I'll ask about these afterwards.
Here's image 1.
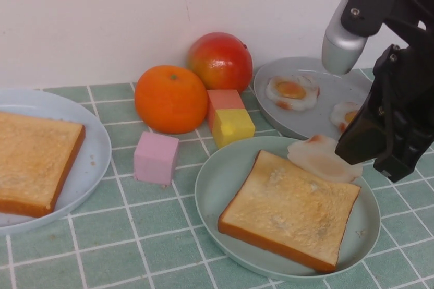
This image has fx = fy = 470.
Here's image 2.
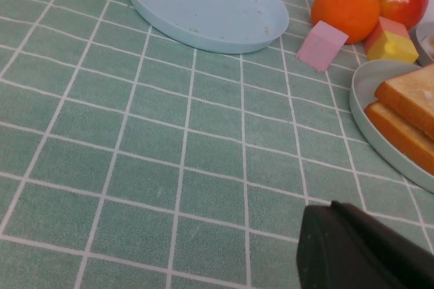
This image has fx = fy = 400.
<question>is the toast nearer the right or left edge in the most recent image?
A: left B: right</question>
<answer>B</answer>
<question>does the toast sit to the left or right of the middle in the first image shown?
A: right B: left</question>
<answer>B</answer>
